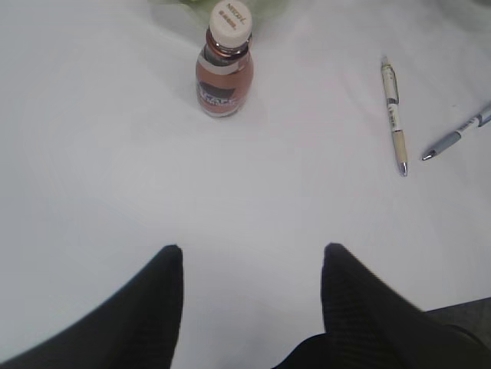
| remaining stroke from the jaw tips to the bottle | 23.4 cm |
| forward distance from the gripper tips along the gripper's axis to the pen at column 389, row 80 | 37.9 cm |
| the bottle L/R of the gripper | left |
| the bottle height off gripper centerline, wrist view | up: 4.2 cm |
| fingertip-to-pen at column 389, row 80 lateral offset | right: 17.2 cm |
